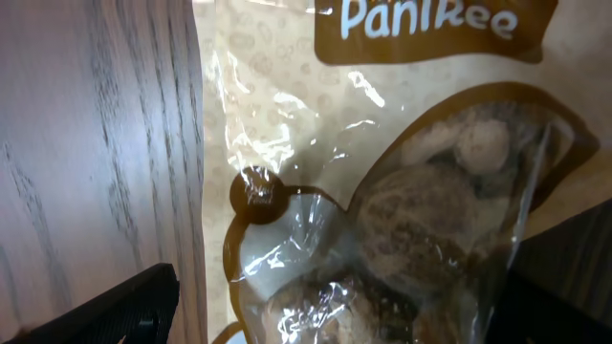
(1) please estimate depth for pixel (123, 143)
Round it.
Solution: about 5 inches
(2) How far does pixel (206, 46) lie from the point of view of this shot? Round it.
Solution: about 4 inches
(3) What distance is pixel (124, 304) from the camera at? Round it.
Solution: about 3 inches
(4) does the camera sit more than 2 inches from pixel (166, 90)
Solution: yep
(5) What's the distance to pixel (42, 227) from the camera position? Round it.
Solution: about 6 inches
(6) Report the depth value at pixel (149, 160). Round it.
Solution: about 5 inches
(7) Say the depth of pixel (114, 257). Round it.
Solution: about 6 inches
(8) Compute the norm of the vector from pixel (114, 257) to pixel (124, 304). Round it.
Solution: about 4 inches
